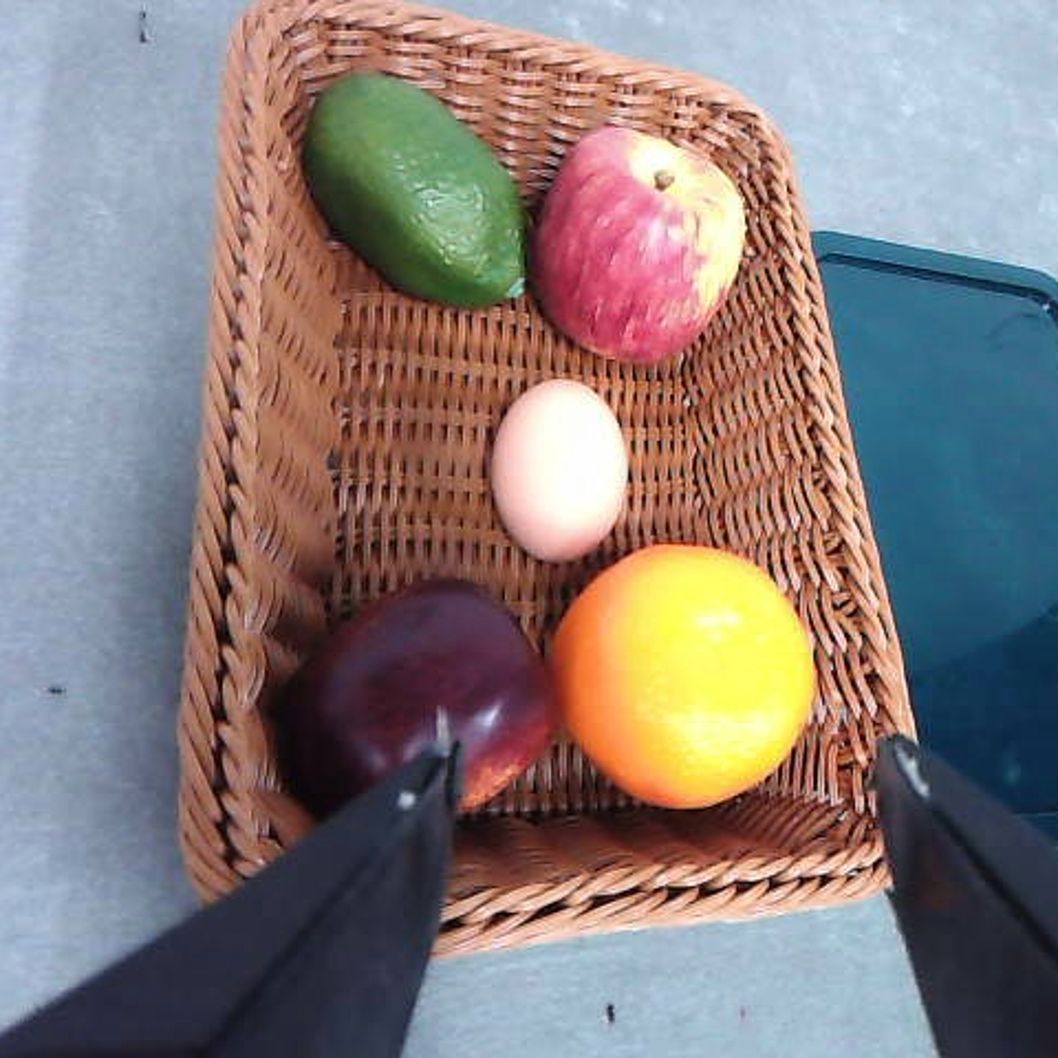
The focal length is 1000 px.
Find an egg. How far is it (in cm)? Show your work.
Location: (558, 468)
Endpoints: (560, 380), (560, 563)
Span in the image = 563 − 380 = 183 px
True span ≈ 5.9 cm
Depth = focal length × true span / span in the image = 1000 × 5.9 / 183 = 32.2 cm
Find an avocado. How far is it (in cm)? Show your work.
Location: (413, 192)
Endpoints: (364, 256), (473, 135)
Span in the image = √((473 − 364)² + (256 − 135)²) = 163 px
True span ≈ 5.4 cm
Depth = focal length × true span / span in the image = 1000 × 5.4 / 163 = 33.1 cm
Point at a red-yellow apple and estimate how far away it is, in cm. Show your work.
Location: (640, 245)
Endpoints: (586, 346), (685, 149)
Span in the image = √((685 − 586)² + (346 − 149)²) = 220 px
True span ≈ 7.5 cm
Depth = focal length × true span / span in the image = 1000 × 7.5 / 220 = 34.1 cm
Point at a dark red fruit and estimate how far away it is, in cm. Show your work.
Location: (413, 691)
Endpoints: (297, 800), (521, 632)
Span in the image = √((521 − 297)² + (800 − 632)²) = 280 px
True span ≈ 6.8 cm
Depth = focal length × true span / span in the image = 1000 × 6.8 / 280 = 24.3 cm
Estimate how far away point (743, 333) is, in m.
0.37
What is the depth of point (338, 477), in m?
0.32
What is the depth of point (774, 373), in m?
0.36
